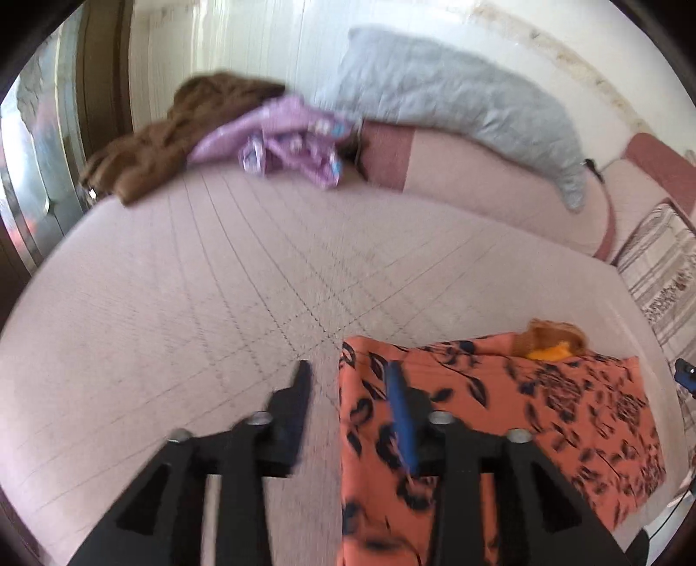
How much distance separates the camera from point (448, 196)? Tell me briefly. From the lens, point (448, 196) is about 46.6 cm away.
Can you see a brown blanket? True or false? True
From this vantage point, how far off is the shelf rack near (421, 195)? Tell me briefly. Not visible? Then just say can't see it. can't see it
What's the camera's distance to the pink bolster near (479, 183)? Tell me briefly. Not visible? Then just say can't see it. The camera is separated from the pink bolster near (479, 183) by 44.0 cm.
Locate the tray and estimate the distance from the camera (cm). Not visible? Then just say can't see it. can't see it
